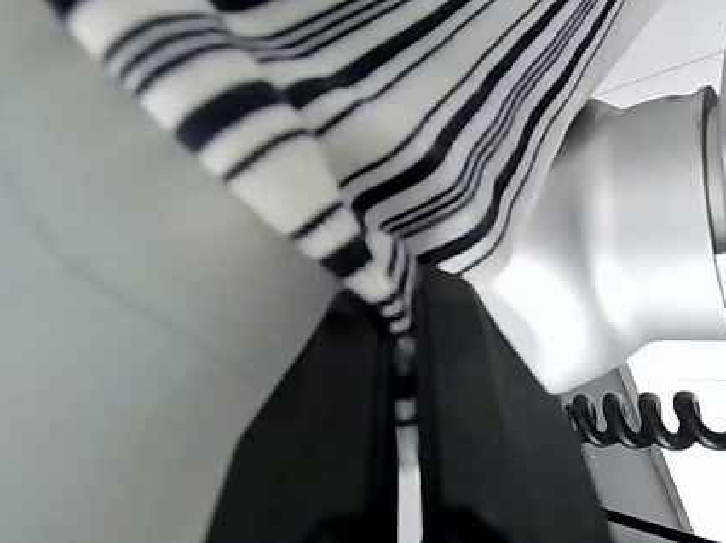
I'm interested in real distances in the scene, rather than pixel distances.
I'm wondering how far the spot at (43, 147) is from the spot at (379, 16).
Answer:
6.4 centimeters
I'm wondering how far the spot at (339, 331) is from the spot at (183, 203).
Answer:
3.3 centimeters
I'm wondering how far the spot at (172, 341) is from the spot at (636, 234).
Answer:
13.1 centimeters
please estimate depth for the spot at (636, 234)
Answer:
15.1 centimeters
What is the depth value of the spot at (183, 29)?
Answer:
7.4 centimeters
Estimate the distance between the camera and the spot at (183, 203).
Answer:
8.1 centimeters
distance camera the spot at (339, 331)
Answer:
7.3 centimeters
